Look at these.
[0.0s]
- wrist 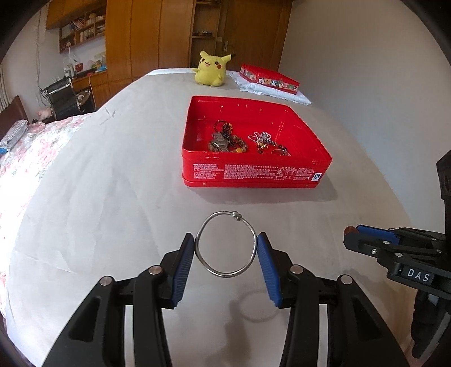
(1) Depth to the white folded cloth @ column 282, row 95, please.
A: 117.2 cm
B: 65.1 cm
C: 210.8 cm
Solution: B
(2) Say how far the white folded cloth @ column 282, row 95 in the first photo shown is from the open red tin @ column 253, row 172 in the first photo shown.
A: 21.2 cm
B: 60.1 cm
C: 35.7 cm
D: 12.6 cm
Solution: B
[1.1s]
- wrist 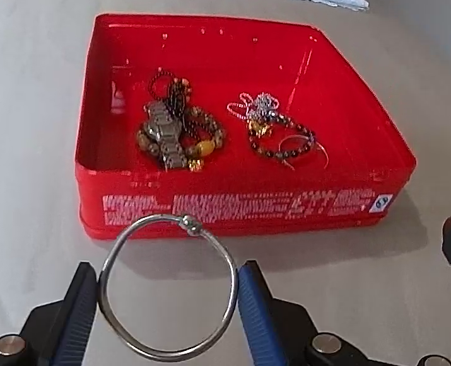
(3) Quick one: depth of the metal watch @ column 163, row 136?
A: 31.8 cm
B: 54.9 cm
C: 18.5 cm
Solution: A
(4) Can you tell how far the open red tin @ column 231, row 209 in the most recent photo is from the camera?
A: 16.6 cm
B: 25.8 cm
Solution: B
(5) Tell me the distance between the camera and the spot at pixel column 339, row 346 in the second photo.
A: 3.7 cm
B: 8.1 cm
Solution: B
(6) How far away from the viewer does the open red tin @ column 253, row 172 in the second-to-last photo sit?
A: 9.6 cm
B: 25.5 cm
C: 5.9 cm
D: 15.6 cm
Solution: B
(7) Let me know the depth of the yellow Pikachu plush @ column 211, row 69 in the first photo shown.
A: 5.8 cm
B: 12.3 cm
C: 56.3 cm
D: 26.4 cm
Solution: C
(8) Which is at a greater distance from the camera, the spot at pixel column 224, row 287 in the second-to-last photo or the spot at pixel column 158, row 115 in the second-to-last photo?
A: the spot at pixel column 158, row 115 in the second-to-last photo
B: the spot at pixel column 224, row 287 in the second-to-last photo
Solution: A
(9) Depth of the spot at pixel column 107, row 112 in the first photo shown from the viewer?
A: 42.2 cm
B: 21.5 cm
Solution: A
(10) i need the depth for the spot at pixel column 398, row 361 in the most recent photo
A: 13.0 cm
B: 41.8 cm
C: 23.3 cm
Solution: C
